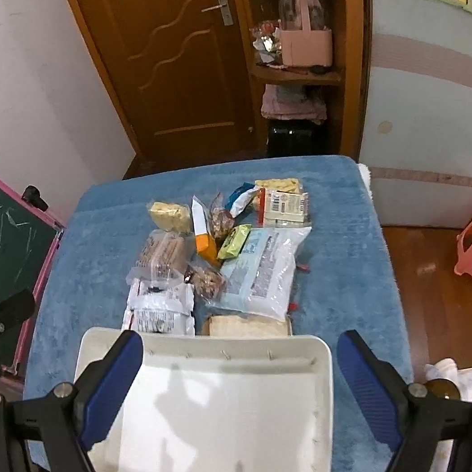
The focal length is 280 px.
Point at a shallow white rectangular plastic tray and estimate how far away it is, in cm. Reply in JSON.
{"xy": [220, 437], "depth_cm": 30.5}
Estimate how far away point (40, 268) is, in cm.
69.5
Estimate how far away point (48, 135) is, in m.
0.950
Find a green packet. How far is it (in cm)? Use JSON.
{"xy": [234, 240], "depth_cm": 42.0}
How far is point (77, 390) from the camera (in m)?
0.073
